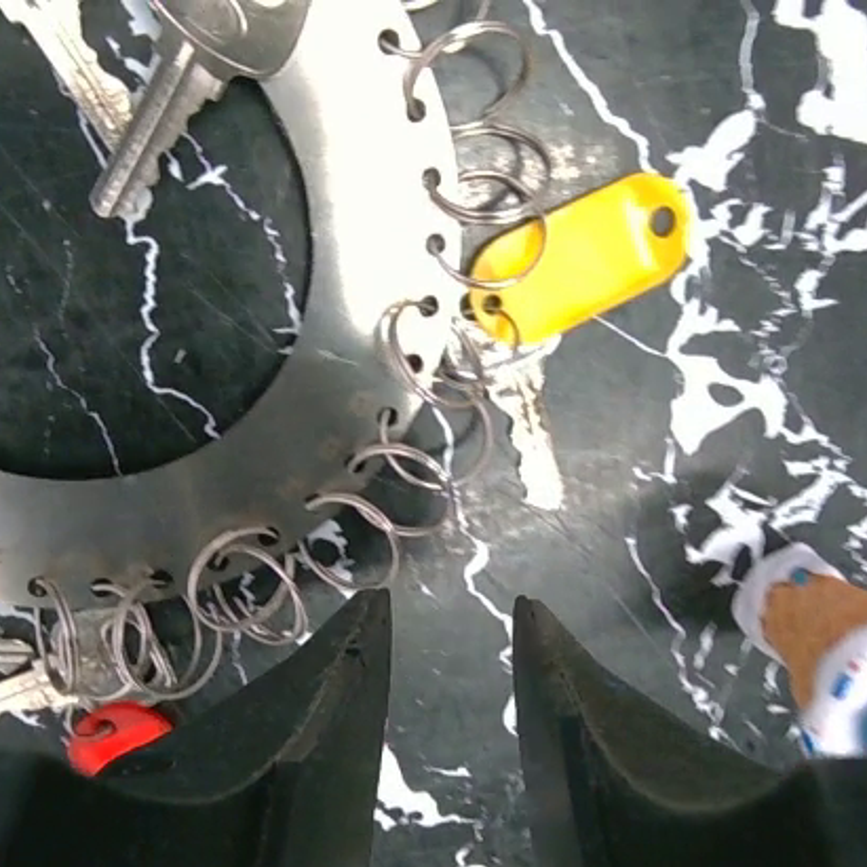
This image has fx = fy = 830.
- After rotating the photo 90 degrees clockwise, is the bare silver key at pixel (x=214, y=41) lower or higher than the yellow-tagged key at pixel (x=617, y=241)?
- Higher
- To slide the bare silver key at pixel (x=214, y=41) until it touches the yellow-tagged key at pixel (x=617, y=241), which way, left or right, must the bare silver key at pixel (x=214, y=41) be pushed as seen in the image?
- Right
